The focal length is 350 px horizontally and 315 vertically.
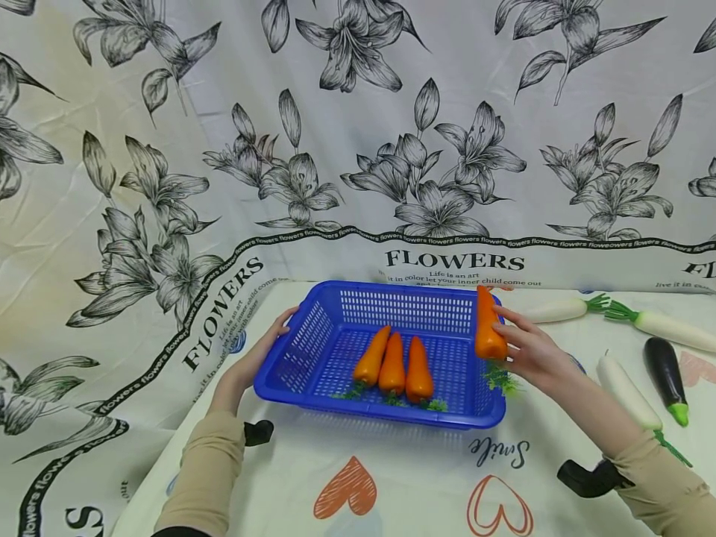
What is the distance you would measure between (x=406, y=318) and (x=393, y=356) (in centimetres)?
10.3

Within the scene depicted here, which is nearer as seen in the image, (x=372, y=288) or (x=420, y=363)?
(x=420, y=363)

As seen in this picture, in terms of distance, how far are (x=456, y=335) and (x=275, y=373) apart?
0.330 metres

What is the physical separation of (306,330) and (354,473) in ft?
0.823

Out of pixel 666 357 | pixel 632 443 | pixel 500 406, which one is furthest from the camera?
pixel 666 357

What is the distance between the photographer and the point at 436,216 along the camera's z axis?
66.1cm

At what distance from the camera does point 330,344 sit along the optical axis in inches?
26.45

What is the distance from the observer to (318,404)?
472 millimetres

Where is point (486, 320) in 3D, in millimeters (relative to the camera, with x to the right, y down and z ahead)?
(175, 80, 459)

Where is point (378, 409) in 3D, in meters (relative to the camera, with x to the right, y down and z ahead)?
(0.027, 0.203, 0.452)

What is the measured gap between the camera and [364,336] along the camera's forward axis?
689 millimetres

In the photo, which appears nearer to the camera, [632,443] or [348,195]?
[632,443]

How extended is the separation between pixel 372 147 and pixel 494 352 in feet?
1.376

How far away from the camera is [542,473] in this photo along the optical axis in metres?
0.436

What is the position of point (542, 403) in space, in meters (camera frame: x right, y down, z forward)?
(0.280, 0.231, 0.500)

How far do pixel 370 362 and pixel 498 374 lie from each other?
25.1cm

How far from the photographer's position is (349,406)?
1.506 ft

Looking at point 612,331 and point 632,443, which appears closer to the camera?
point 632,443

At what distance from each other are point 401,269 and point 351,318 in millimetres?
174

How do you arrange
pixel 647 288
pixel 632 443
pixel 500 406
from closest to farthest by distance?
pixel 632 443, pixel 500 406, pixel 647 288

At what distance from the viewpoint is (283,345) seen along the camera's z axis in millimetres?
566

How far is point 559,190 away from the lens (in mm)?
566

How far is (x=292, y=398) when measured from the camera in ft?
1.588
